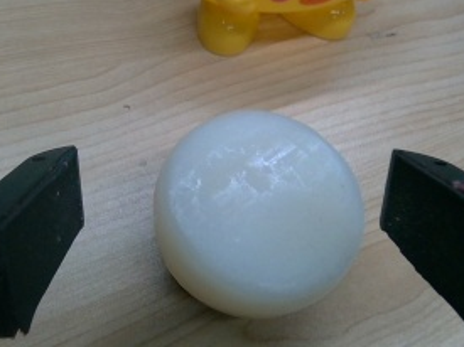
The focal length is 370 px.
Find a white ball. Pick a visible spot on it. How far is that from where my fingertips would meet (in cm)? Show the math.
Where the fingertips would meet: at (227, 169), depth ~ 11.4 cm
White ball: at (260, 213), depth ~ 10.5 cm
Forward = object depth - fingertip depth = 10.5 - 11.4 = -0.9 cm
Right of the fingertips ~ 0.9 cm
Down from the fingertips ~ 1.2 cm
Distance = sqrt(forward**2 + right**2 + down**2) = sqrt((-0.9)**2 + 0.9**2 + 1.2**2) = 1.7 cm
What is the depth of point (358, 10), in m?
0.218
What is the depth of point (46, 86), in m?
0.171
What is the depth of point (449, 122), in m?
0.178
